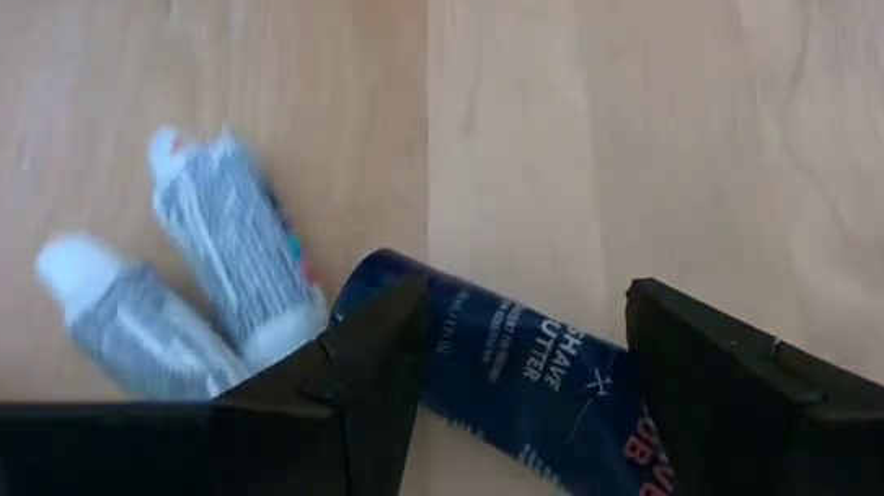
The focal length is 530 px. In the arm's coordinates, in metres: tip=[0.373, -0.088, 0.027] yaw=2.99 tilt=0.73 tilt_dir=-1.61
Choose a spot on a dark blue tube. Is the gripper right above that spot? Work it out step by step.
Dark blue tube: at (532, 384)
Where the gripper would land: (524, 296)
Error right in the picture ≈ 0.001 m
Error up in the picture ≈ -0.018 m
Picture right, in the arm's axes = (cos(yaw), sin(yaw)) = (cos(2.99), sin(2.99)) = (-0.989, 0.151)
Picture up, in the arm's axes = (-sin(yaw), cos(yaw)) = (-0.151, -0.989)
Move = error right × picture right + error up × picture up = 0.001 × (-0.989, 0.151) + (-0.018) × (-0.151, -0.989) = (0.002, 0.018) m
New position = tip + move = (0.373, -0.088) + (0.002, 0.018) = (0.375, -0.070) m
Distance to move = √(0.002² + 0.018²) = 0.018 m
Lined up (within 0.02 m)? 0.018 < 0.02, so yes
